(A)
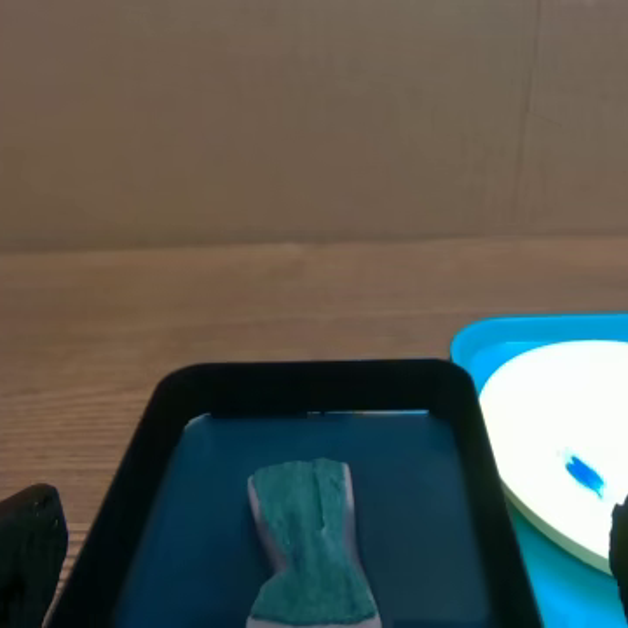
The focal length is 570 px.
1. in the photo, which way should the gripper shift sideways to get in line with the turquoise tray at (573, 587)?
Right.
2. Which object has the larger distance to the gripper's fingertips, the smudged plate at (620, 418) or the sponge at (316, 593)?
The smudged plate.
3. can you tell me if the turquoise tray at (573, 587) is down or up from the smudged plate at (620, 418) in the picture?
Down.
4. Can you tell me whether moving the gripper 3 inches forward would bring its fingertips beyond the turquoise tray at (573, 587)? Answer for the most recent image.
Nope.
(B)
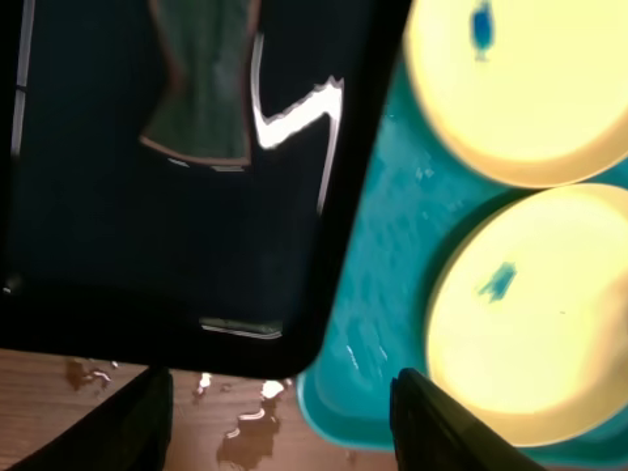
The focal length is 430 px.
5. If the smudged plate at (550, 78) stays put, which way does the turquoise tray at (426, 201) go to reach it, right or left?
Right.
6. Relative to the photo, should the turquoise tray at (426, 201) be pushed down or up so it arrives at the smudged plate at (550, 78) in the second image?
Up.
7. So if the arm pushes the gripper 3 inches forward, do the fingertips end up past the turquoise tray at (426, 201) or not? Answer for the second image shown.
Nope.
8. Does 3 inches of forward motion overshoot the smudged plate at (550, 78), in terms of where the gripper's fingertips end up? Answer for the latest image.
Nope.
